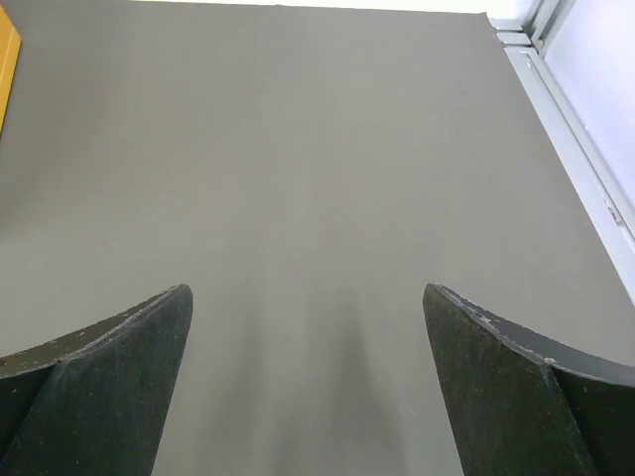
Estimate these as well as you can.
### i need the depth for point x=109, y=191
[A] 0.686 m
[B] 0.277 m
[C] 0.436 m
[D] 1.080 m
B

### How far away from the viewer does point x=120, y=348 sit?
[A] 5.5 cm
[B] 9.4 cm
B

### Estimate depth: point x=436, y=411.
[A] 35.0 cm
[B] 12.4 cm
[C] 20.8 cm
C

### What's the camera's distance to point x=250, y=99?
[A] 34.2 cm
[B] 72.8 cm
A

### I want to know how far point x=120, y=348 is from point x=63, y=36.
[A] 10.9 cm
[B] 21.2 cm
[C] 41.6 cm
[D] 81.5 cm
C

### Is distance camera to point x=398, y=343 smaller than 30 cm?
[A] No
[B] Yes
B

